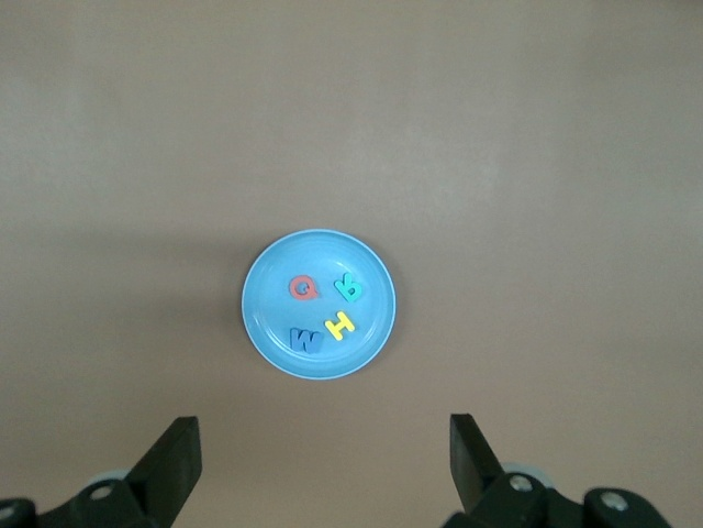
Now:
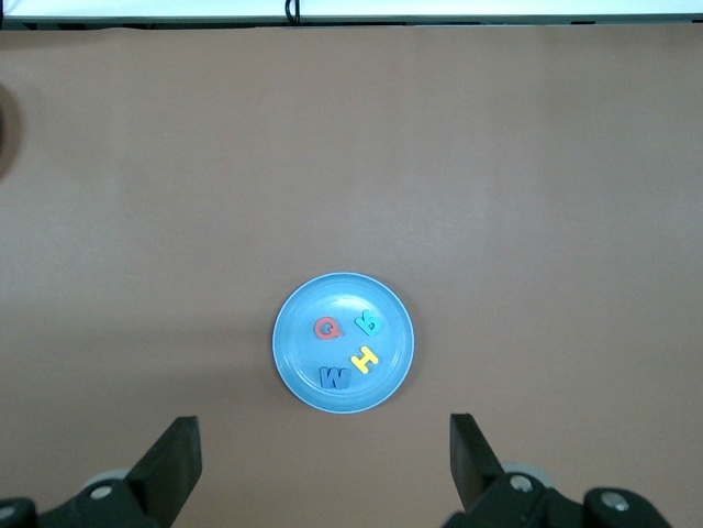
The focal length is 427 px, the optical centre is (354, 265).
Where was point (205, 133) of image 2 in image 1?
[186, 47]
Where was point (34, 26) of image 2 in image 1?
out of view
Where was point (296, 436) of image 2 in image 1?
[258, 395]
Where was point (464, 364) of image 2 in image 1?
[444, 342]
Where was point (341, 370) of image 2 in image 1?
[313, 333]
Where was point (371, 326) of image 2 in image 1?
[351, 291]
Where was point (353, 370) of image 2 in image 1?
[326, 335]
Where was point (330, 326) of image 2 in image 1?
[306, 285]
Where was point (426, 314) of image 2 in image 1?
[412, 285]
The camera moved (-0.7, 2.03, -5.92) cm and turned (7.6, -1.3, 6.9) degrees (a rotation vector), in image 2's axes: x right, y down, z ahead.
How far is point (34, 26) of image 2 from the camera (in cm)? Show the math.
Match in image 1: out of view, so can't triangulate
Depth by eye ≈ 61.8 cm
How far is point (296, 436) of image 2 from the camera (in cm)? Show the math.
Match in image 1: (258, 395)
Lens distortion: small
With the camera's turn undone = (258, 395) rotated by (-7.6, 1.3, -6.9) degrees = (284, 470)
Parallax in y = 470 − 436 = 34 px
Pixels from centre = 470 − 265 = 205 px
Depth = (focal length × move down − pixels from centre × move ahead) ÷ parallax = (427 × 2.03 − 205 × (-5.92)) ÷ 34 = (866.81 − (-1213.6)) ÷ 34 = 2080.41 ÷ 34 = 61.2 cm
